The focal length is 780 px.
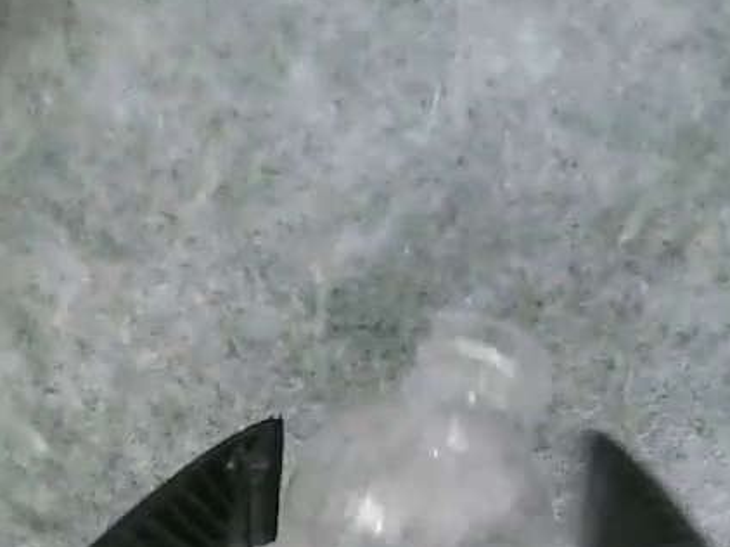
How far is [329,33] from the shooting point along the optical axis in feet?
0.416

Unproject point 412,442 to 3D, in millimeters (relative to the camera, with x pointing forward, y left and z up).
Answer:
(149, -9, -33)

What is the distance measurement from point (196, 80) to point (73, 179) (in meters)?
0.026

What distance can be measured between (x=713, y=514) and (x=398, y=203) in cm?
9.4

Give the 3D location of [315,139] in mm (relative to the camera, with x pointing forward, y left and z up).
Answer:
(131, 8, 22)

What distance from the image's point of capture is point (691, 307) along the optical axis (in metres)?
0.145

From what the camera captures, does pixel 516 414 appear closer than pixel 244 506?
No

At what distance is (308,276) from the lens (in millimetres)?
138

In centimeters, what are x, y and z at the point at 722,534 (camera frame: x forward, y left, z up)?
(16.0, -7.5, -5.5)

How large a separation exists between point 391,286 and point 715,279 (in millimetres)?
60

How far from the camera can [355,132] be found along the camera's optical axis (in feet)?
0.431

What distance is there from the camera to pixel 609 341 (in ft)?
0.478

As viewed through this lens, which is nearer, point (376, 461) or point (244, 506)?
point (244, 506)

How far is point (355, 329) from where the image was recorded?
14.1 cm

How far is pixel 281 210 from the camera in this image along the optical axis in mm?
134

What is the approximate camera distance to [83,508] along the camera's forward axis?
0.483 ft

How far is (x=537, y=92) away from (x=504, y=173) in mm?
14

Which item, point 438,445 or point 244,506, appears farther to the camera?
point 438,445

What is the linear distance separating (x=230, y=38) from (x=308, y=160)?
0.022 m

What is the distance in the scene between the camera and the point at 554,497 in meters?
0.155

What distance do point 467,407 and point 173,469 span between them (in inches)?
2.25
